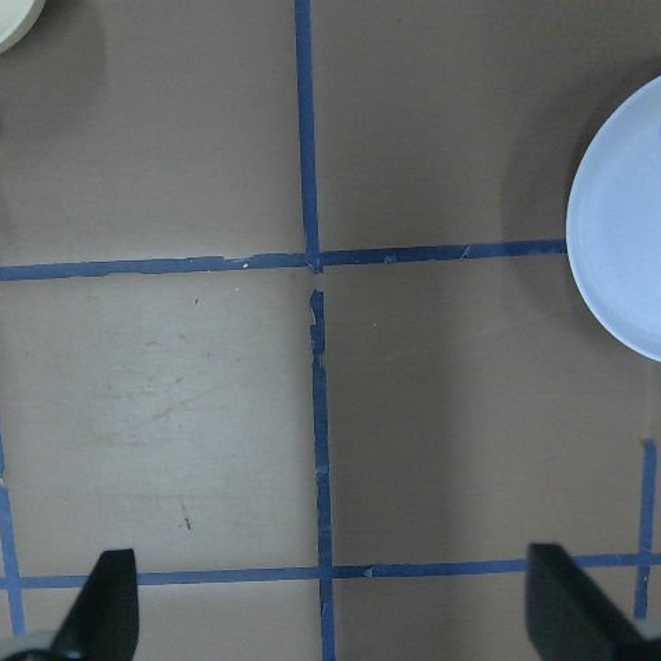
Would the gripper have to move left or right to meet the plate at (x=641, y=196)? From what I can see, right.
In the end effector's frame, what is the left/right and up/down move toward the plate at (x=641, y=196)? It's 23 cm to the right and 12 cm up in the gripper's frame.
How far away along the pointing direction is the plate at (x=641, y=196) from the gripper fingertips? Approx. 29 cm.
